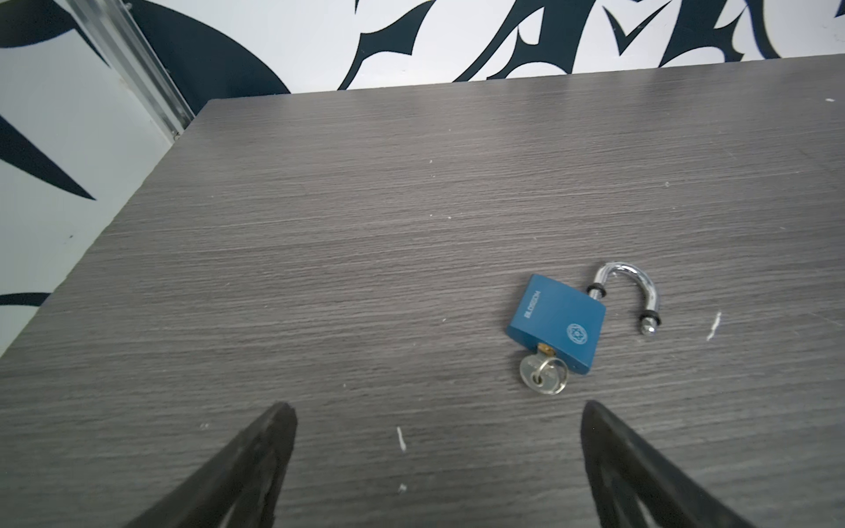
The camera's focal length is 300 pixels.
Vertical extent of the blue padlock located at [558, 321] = 1.7 cm
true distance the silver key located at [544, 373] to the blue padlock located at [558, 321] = 2.7 cm
